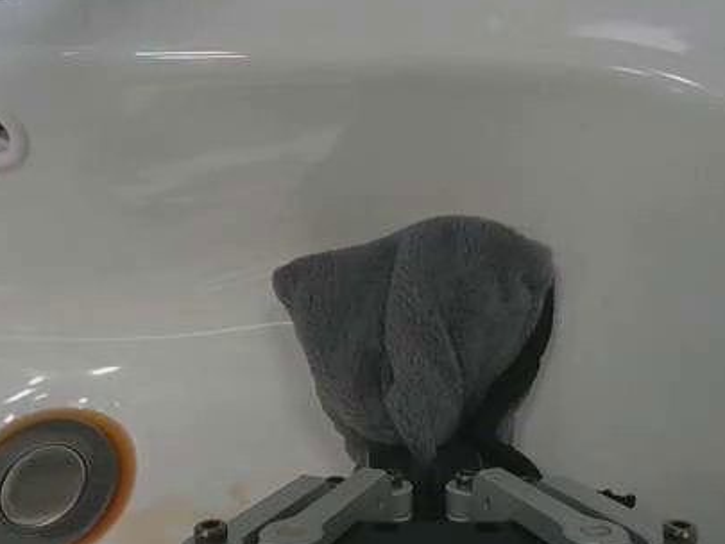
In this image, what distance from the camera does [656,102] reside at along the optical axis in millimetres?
212

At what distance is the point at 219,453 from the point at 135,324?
66mm

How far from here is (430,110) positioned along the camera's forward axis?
23.1 cm

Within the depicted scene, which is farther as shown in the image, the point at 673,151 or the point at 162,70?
the point at 162,70

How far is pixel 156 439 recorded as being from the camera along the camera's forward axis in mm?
279

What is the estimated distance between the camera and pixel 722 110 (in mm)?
202

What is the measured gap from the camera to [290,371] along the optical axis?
283 mm

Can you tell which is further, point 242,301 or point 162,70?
point 242,301

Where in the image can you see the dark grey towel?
(421,328)

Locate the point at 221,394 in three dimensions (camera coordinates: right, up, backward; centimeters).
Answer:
(-5.7, -5.0, -28.3)

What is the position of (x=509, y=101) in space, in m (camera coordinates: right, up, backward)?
(0.047, 0.055, -0.226)

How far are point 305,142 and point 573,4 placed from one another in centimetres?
10.1

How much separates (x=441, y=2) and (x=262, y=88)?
0.222 feet

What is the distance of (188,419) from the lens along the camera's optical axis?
0.280 meters

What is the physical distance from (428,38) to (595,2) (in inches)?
2.28

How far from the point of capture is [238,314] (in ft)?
0.935

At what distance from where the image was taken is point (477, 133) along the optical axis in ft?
0.765

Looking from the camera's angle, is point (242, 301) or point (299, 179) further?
point (242, 301)

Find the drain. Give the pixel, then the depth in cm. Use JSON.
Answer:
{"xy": [42, 484], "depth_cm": 27.5}
